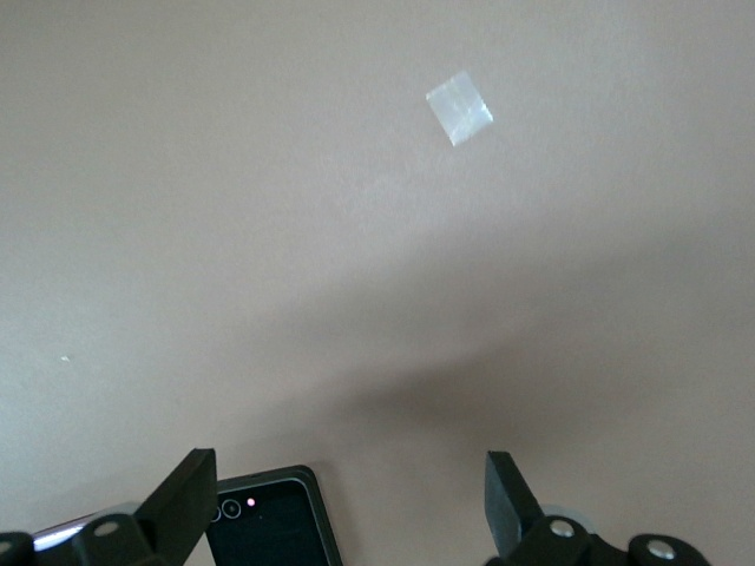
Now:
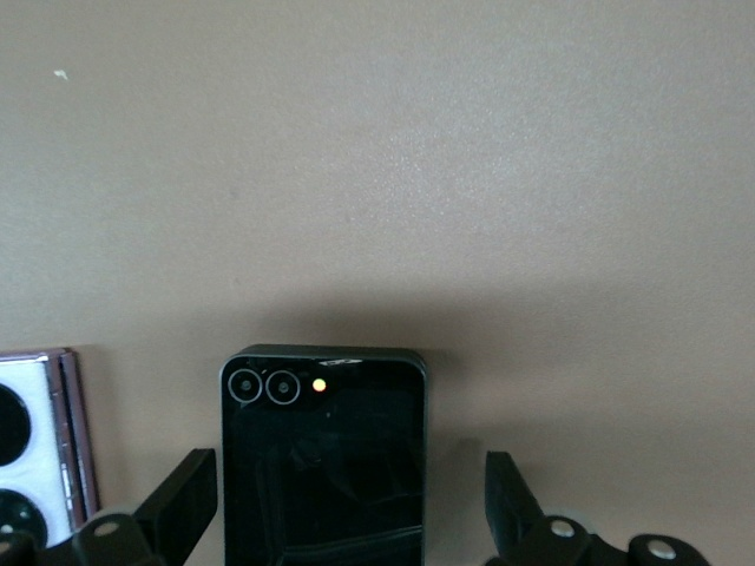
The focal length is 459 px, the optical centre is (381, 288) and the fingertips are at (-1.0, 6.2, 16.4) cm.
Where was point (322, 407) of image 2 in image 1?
[255, 514]
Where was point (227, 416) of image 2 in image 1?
[209, 530]
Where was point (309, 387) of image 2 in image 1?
[246, 504]
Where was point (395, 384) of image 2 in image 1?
[291, 493]
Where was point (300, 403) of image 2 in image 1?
[242, 515]
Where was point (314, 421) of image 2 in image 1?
[253, 523]
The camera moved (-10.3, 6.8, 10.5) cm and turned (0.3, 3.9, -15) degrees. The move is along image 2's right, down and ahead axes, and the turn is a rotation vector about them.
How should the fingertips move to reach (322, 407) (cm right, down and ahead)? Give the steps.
In image 1: (255, 514)
Lens distortion: small
Corrected for the turn = (255, 514) rotated by (-0.3, -3.9, 15) degrees = (164, 477)
Shift in x = 164 - 322 = -158 px
Pixels from centre = 164 - 381 = -217 px
Depth = (focal length * move right - pixels from centre * move ahead) / shift = (459 * (-10.3) - (-217) * 10.5) / (-158) = (-4727.7 - (-2278.5)) / (-158) = -2449.2 / (-158) = 15.5 cm
Right of the camera = (x - centre x) * depth / focal length = (322 - 381) * 15.5 / 459 = -2.0 cm
Down from the camera = (y - centre y) * depth / focal length = (407 - 288) * 15.5 / 459 = 4.0 cm
From the fingertips = (right, down, depth) - fingertips = (-2.0, 4.0, 15.5) - (-1.0, 6.2, 16.4) = (-1.0, -2.2, -0.9) cm
Between the fingers? no
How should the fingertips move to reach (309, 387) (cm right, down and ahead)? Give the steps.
In image 1: (246, 504)
Lens distortion: small
Corrected for the turn = (246, 504) rotated by (-0.3, -3.9, 15) degrees = (158, 465)
Shift in x = 158 - 309 = -151 px
Pixels from centre = 158 - 381 = -223 px
Depth = (focal length * move right - pixels from centre * move ahead) / shift = (459 * (-10.3) - (-223) * 10.5) / (-151) = (-4727.7 - (-2341.5)) / (-151) = -2386.2 / (-151) = 15.8 cm
Right of the camera = (x - centre x) * depth / focal length = (309 - 381) * 15.8 / 459 = -2.5 cm
Down from the camera = (y - centre y) * depth / focal length = (387 - 288) * 15.8 / 459 = 3.4 cm
From the fingertips = (right, down, depth) - fingertips = (-2.5, 3.4, 15.8) - (-1.0, 6.2, 16.4) = (-1.5, -2.8, -0.6) cm
Between the fingers? no
